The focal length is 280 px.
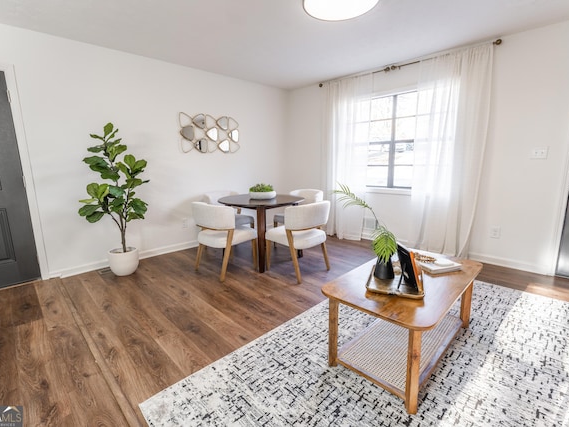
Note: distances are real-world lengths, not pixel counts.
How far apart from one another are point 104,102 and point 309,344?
3.26 m

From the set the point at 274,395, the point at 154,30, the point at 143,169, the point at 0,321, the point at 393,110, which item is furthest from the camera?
the point at 393,110

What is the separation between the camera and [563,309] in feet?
7.35

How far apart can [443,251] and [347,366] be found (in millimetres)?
2558

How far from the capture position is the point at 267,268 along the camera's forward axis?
3.13m

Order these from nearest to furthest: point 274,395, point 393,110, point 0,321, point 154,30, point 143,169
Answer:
point 274,395 → point 0,321 → point 154,30 → point 143,169 → point 393,110

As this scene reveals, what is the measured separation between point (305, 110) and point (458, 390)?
4313mm

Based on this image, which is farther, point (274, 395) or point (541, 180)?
point (541, 180)

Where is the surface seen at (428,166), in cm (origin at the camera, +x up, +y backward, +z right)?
(58, -349, 179)

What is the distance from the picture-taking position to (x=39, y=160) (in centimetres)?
272

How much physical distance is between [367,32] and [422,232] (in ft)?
8.06

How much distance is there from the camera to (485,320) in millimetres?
2102

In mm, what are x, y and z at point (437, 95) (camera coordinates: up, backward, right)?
(1406, -3351, 1820)

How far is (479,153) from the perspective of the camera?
3.16 m

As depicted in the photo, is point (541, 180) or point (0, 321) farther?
point (541, 180)

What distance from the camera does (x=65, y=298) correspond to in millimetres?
2475

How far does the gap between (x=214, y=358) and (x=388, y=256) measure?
1223 millimetres

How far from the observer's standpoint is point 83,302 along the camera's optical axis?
7.90 ft

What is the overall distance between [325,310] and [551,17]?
3289mm

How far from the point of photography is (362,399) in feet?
4.66

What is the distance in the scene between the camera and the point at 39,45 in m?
2.63

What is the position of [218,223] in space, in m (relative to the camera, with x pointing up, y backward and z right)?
(-0.10, -2.76, -0.66)

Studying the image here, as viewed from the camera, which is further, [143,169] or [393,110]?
[393,110]
